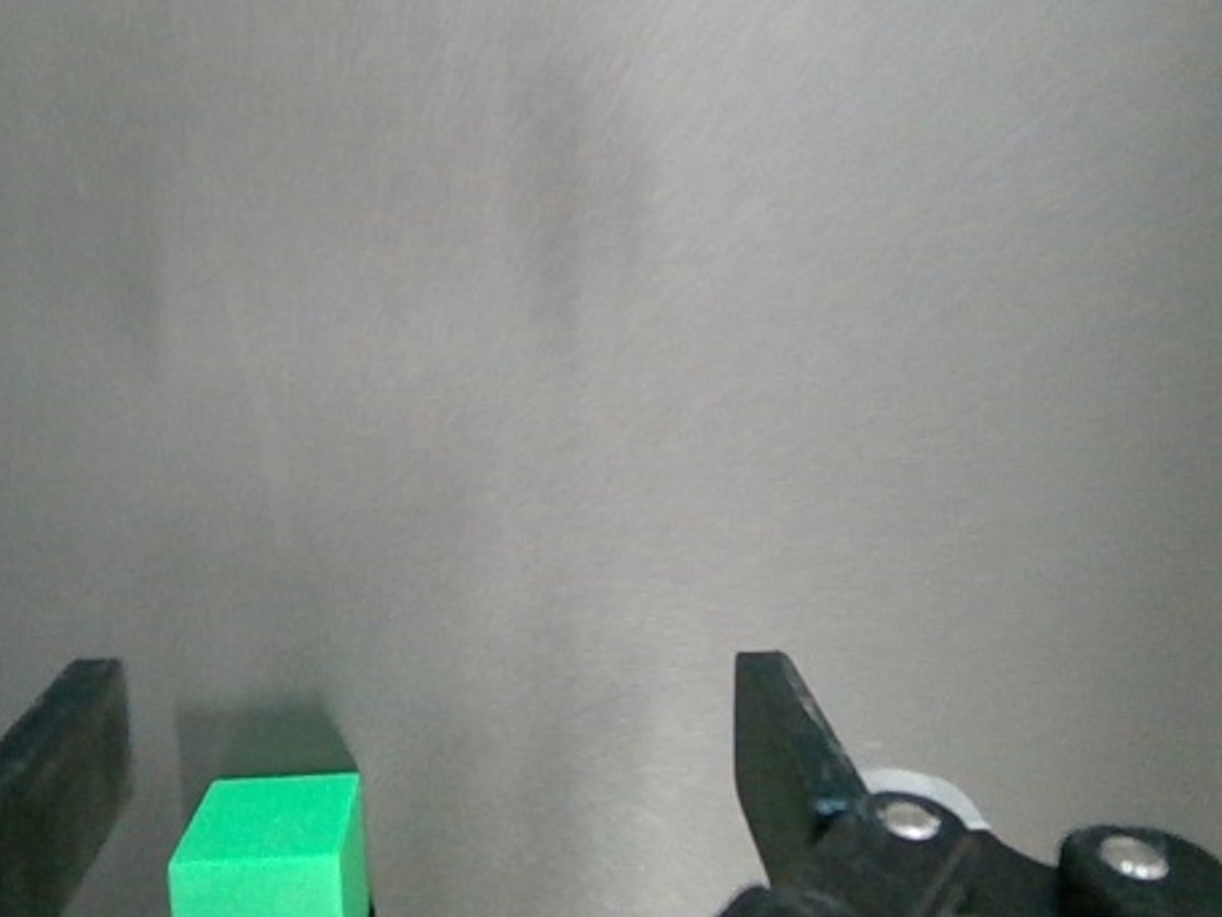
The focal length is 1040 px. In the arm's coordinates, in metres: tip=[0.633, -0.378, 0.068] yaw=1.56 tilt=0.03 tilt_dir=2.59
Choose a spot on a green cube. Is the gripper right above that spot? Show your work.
Green cube: at (268, 862)
Spot straight below the gripper: (451, 580)
Offset right in the image ≈ -0.037 m
Offset up in the image ≈ -0.046 m
Image right, in the arm's axes = (cos(yaw), sin(yaw)) = (cos(1.56), sin(1.56)) = (0.011, 1.000)
Image up, in the arm's axes = (-sin(yaw), cos(yaw)) = (-1.000, 0.011)
Move = offset right × image right + offset up × image up = -0.037 × (0.011, 1.000) + (-0.046) × (-1.000, 0.011) = (0.046, -0.038) m
Goal = tip + move = (0.633, -0.378) + (0.046, -0.038) = (0.679, -0.416) m
Length of the move = √(0.046² + (-0.038)²) = 0.060 m
Lined up (within 0.02 m)? 0.060 ≥ 0.02, so no
